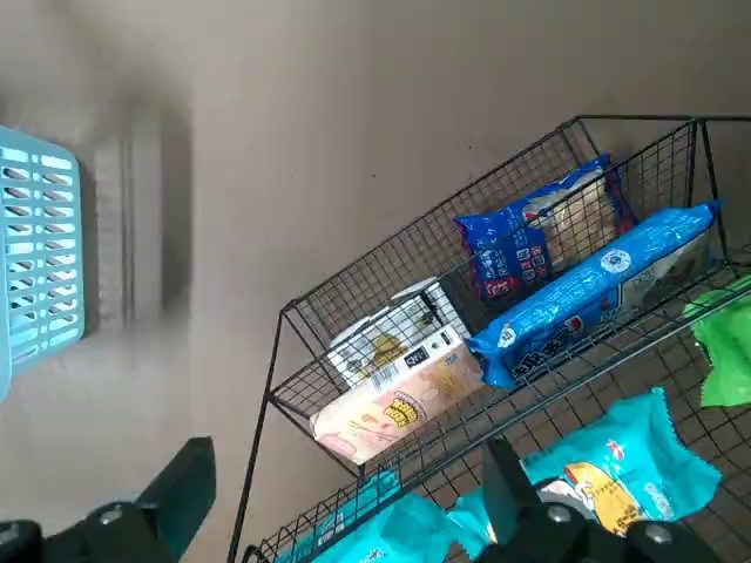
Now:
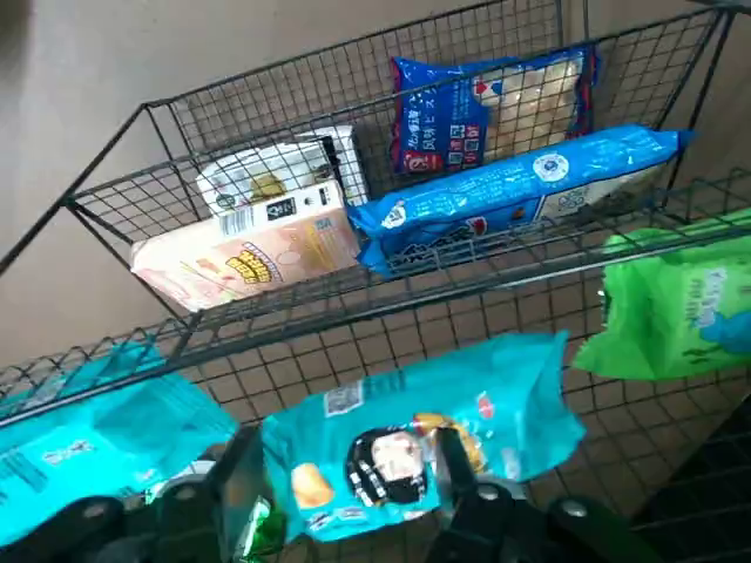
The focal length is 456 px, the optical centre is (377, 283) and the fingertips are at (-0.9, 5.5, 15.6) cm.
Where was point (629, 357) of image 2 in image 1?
[743, 384]
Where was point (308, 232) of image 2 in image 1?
[441, 370]
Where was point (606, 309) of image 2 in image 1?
[706, 354]
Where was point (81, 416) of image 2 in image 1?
[371, 531]
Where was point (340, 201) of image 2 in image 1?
[459, 337]
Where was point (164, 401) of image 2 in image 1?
[411, 514]
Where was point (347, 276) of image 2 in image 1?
[477, 398]
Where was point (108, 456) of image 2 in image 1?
[392, 560]
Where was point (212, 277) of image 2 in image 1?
[373, 428]
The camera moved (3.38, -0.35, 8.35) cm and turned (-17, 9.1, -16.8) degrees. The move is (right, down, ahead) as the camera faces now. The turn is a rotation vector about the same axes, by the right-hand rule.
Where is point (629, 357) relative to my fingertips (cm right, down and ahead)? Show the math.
Match in image 1: (743, 384)
Lens distortion: small
Without the rotation = (743, 384) rotated by (17, -9.1, 16.8) degrees = (605, 323)
Parallax in y = 323 - 357 = -34 px
Pixels from centre = 323 - 283 = 40 px
Depth = (focal length * move down - pixels from centre * move ahead) / parallax = (456 * (-0.35) - 40 * 8.35) / (-34) = (-159.6 - 334) / (-34) = -493.6 / (-34) = 14.5 cm
Right of the camera = (x - centre x) * depth / focal length = (629 - 377) * 14.5 / 456 = 8.0 cm
Down from the camera = (y - centre y) * depth / focal length = (357 - 283) * 14.5 / 456 = 2.4 cm
Offset = (right, down, depth) - fingertips = (8.0, 2.4, 14.5) - (-0.9, 5.5, 15.6) = (8.9, -3.1, -1.1) cm
If I closed now, would that point be between the fingertips? no
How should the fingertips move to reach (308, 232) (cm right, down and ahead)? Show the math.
Match in image 1: (441, 370)
Lens distortion: small
Without the rotation = (441, 370) rotated by (17, -9.1, 16.8) degrees = (361, 239)
Parallax in x = 361 - 308 = 53 px
Pixels from centre = 361 - 377 = -16 px
Depth = (focal length * move right - pixels from centre * move ahead) / parallax = (456 * 3.38 - (-16) * 8.35) / 53 = (1541.28 - (-133.6)) / 53 = 1674.88 / 53 = 31.6 cm
Right of the camera = (x - centre x) * depth / focal length = (308 - 377) * 31.6 / 456 = -4.8 cm
Down from the camera = (y - centre y) * depth / focal length = (232 - 283) * 31.6 / 456 = -3.5 cm
Offset = (right, down, depth) - fingertips = (-4.8, -3.5, 31.6) - (-0.9, 5.5, 15.6) = (-3.9, -9.0, 16.0) cm
If I closed now, would that point be between the fingertips? no
